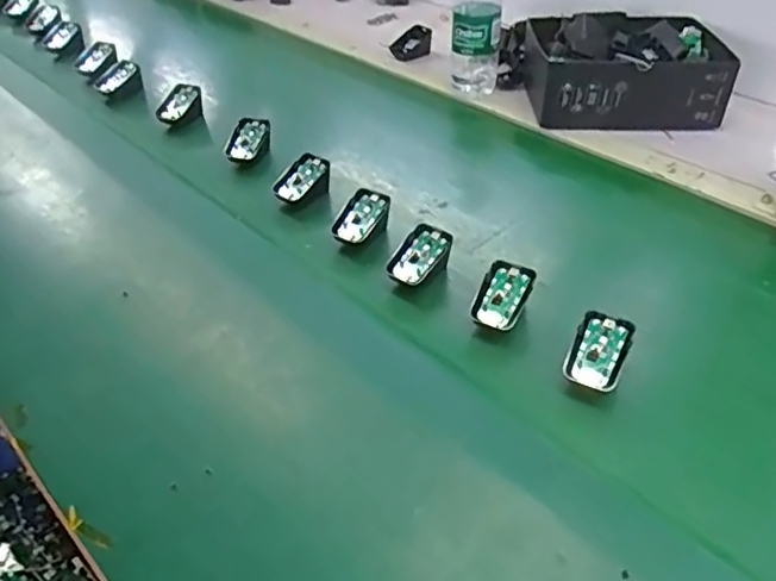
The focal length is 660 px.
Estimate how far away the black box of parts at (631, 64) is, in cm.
90.5
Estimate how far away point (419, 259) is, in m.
0.64
